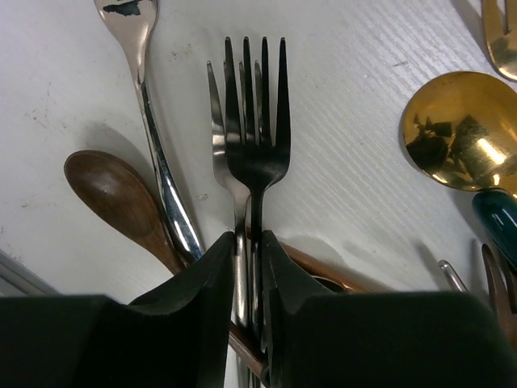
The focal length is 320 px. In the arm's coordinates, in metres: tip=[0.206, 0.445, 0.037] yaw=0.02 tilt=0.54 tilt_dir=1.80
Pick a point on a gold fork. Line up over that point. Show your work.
Gold fork: pixel (499, 38)
Spot straight below the gripper: (248, 237)
Offset right in the picture ≈ 0.091 m
Offset up in the picture ≈ 0.082 m
Picture right, in the arm's axes = (cos(yaw), sin(yaw)) = (cos(0.02), sin(0.02)) = (1.000, 0.020)
Picture up, in the arm's axes = (-sin(yaw), cos(yaw)) = (-0.020, 1.000)
Move = offset right × picture right + offset up × picture up = 0.091 × (1.000, 0.020) + 0.082 × (-0.020, 1.000) = (0.089, 0.084) m
Goal = tip + move = (0.206, 0.445) + (0.089, 0.084) = (0.295, 0.529) m
Length of the move = √(0.089² + 0.084²) = 0.122 m
Lined up before moving (within 0.02 m)? 0.122 ≥ 0.02, so no
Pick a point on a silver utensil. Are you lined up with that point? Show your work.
Silver utensil: pixel (130, 20)
Spot straight below the gripper: (248, 237)
Offset right in the picture ≈ -0.045 m
Offset up in the picture ≈ 0.092 m
Picture right, in the arm's axes = (cos(yaw), sin(yaw)) = (cos(0.02), sin(0.02)) = (1.000, 0.020)
Picture up, in the arm's axes = (-sin(yaw), cos(yaw)) = (-0.020, 1.000)
Move = offset right × picture right + offset up × picture up = -0.045 × (1.000, 0.020) + 0.092 × (-0.020, 1.000) = (-0.047, 0.091) m
Goal = tip + move = (0.206, 0.445) + (-0.047, 0.091) = (0.159, 0.536) m
Length of the move = √((-0.047)² + 0.091²) = 0.102 m
Lined up (within 0.02 m)? 0.102 ≥ 0.02, so no
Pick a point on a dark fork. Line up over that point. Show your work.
Dark fork: pixel (257, 162)
Spot straight below the gripper: (248, 237)
Offset right in the picture ≈ 0.005 m
Offset up in the picture ≈ 0.037 m
Picture right, in the arm's axes = (cos(yaw), sin(yaw)) = (cos(0.02), sin(0.02)) = (1.000, 0.020)
Picture up, in the arm's axes = (-sin(yaw), cos(yaw)) = (-0.020, 1.000)
Move = offset right × picture right + offset up × picture up = 0.005 × (1.000, 0.020) + 0.037 × (-0.020, 1.000) = (0.004, 0.037) m
Goal = tip + move = (0.206, 0.445) + (0.004, 0.037) = (0.210, 0.482) m
Length of the move = √(0.004² + 0.037²) = 0.037 m
Lined up before moving (within 0.02 m)? 0.037 ≥ 0.02, so no
